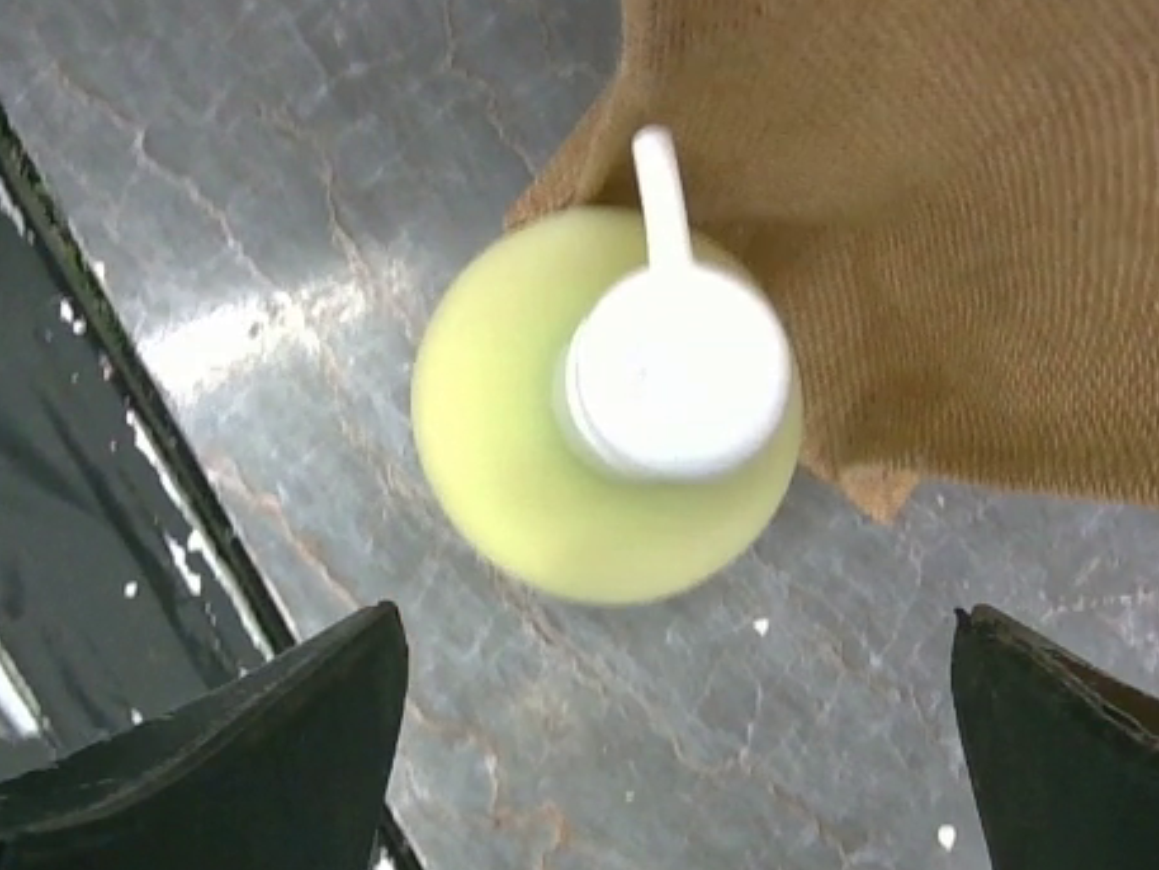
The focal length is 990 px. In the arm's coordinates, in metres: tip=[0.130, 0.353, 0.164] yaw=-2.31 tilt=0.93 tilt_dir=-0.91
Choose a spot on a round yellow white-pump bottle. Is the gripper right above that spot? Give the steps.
Round yellow white-pump bottle: at (599, 412)
Spot straight below the gripper: (626, 620)
Gap right in the picture ~ -0.013 m
Gap up in the picture ~ 0.032 m
Picture right, in the arm's axes = (cos(yaw), sin(yaw)) = (cos(-2.31), sin(-2.31)) = (-0.674, -0.739)
Picture up, in the arm's axes = (-sin(yaw), cos(yaw)) = (0.739, -0.674)
Move = gap right * picture right + gap up * picture up = -0.013 * (-0.674, -0.739) + 0.032 * (0.739, -0.674) = (0.032, -0.012) m
Target = tip + move = (0.130, 0.353) + (0.032, -0.012) = (0.162, 0.341) m
Length of the move = sqrt(0.032**2 + (-0.012)**2) = 0.034 m
Lined up (within 0.02 m)? 0.034 >= 0.02, so no
